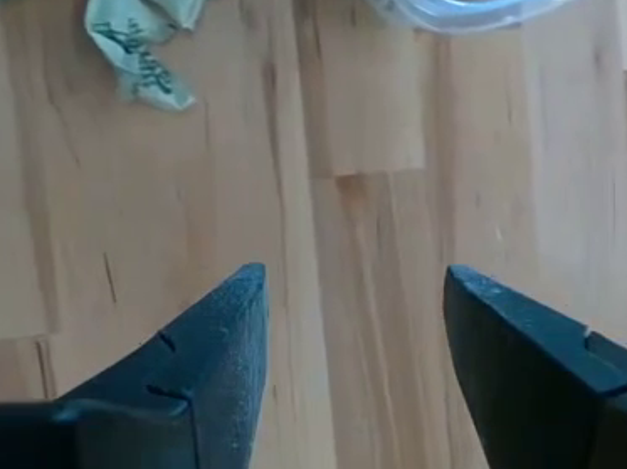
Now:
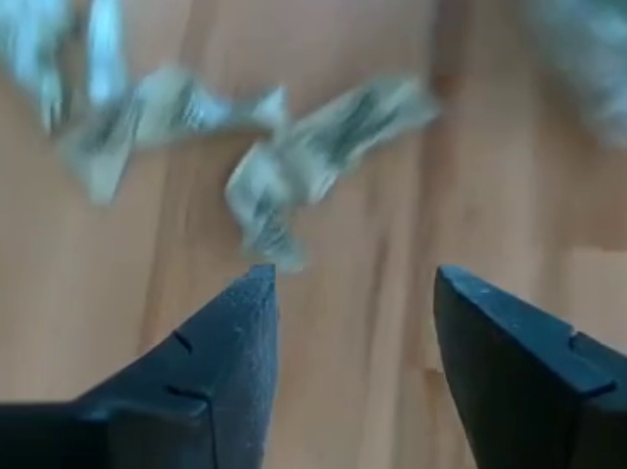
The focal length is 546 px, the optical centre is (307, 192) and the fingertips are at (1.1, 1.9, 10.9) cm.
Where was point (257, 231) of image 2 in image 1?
[133, 70]
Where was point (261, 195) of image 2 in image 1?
[127, 30]
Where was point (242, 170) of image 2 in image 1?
[98, 4]
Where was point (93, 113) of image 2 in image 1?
out of view
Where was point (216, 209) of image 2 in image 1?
[76, 56]
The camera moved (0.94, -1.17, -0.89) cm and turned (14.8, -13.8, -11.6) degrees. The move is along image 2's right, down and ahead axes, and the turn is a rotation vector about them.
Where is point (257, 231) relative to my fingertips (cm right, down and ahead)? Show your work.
Same point in image 1: (133, 70)
Lens distortion: small
Without the rotation = (133, 70) rotated by (-14.8, 13.8, 11.6) degrees = (285, 197)
Disparity in y = 197 - 231 = -34 px
Pixels from centre = 197 - 192 = 5 px
Depth = (focal length * move down - pixels from centre * move ahead) / disparity = (546 * (-1.17) - 5 * (-0.89)) / (-34) = (-638.82 - (-4.45)) / (-34) = -634.37 / (-34) = 18.7 cm
Right of the camera = (x - centre x) * depth / focal length = (257 - 307) * 18.7 / 546 = -1.7 cm
Down from the camera = (y - centre y) * depth / focal length = (231 - 192) * 18.7 / 546 = 1.3 cm
Offset = (right, down, depth) - fingertips = (-1.7, 1.3, 18.7) - (1.1, 1.9, 10.9) = (-2.8, -0.6, 7.8) cm
Between the fingers? no
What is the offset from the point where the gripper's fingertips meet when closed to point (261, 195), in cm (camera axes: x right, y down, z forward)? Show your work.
Same point in image 1: (127, 30)
Lens distortion: small
Without the rotation = (127, 30) rotated by (-14.8, 13.8, 11.6) degrees = (288, 162)
Disparity in y = 162 - 195 = -33 px
Pixels from centre = 162 - 192 = -30 px
Depth = (focal length * move down - pixels from centre * move ahead) / disparity = (546 * (-1.17) - (-30) * (-0.89)) / (-33) = (-638.82 - 26.7) / (-33) = -665.52 / (-33) = 20.2 cm
Right of the camera = (x - centre x) * depth / focal length = (261 - 307) * 20.2 / 546 = -1.7 cm
Down from the camera = (y - centre y) * depth / focal length = (195 - 192) * 20.2 / 546 = 0.1 cm
Offset = (right, down, depth) - fingertips = (-1.7, 0.1, 20.2) - (1.1, 1.9, 10.9) = (-2.8, -1.8, 9.3) cm
Between the fingers? no
